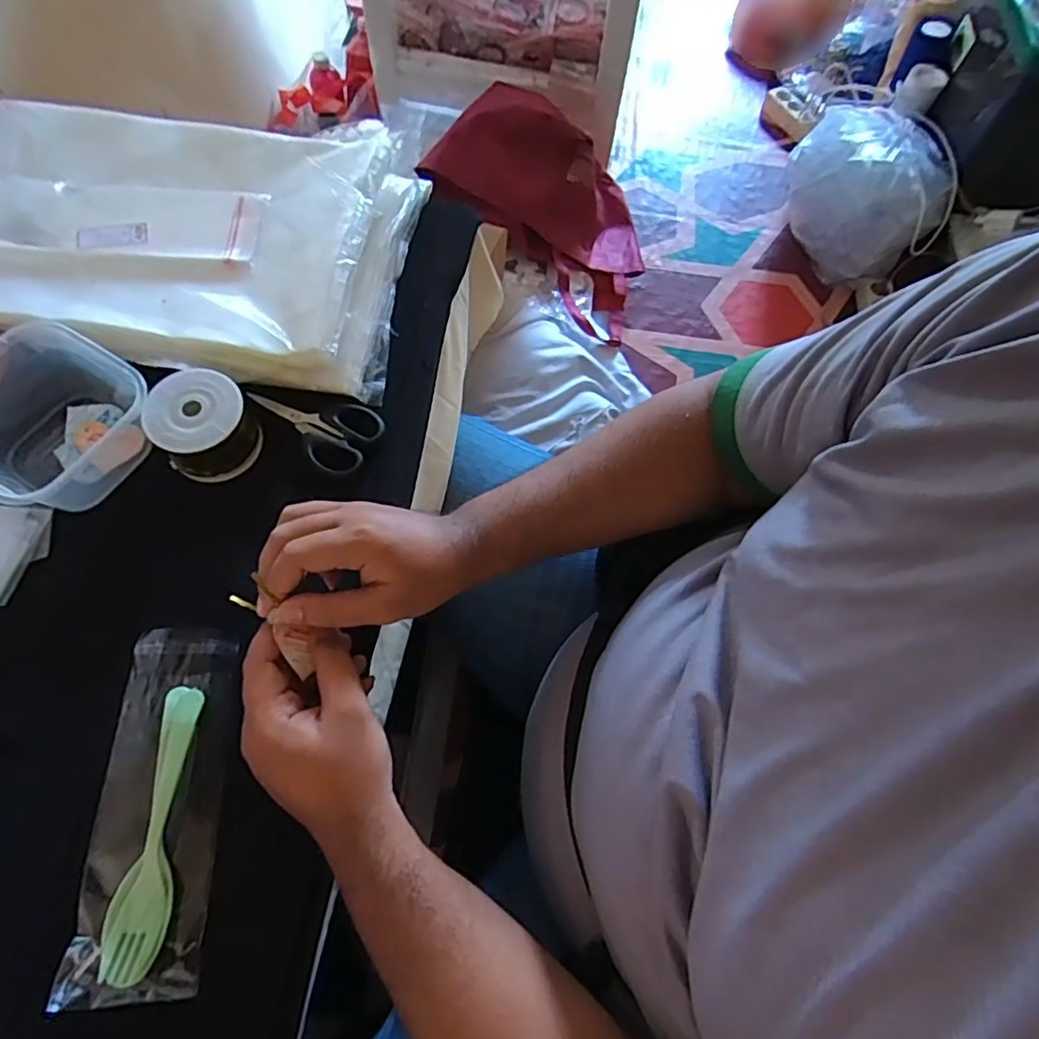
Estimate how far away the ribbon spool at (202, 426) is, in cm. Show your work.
Edges: (142, 427), (262, 428)
True size ≈ 8.8 cm
Size in pixels = √((262 − 142)² + (428 − 427)²) = 120 px
Focal length ≈ 620 px
Distance from the camera = focal length × true size ÷ size in pixels = 620 × 8.8 ÷ 120 = 45.5 cm
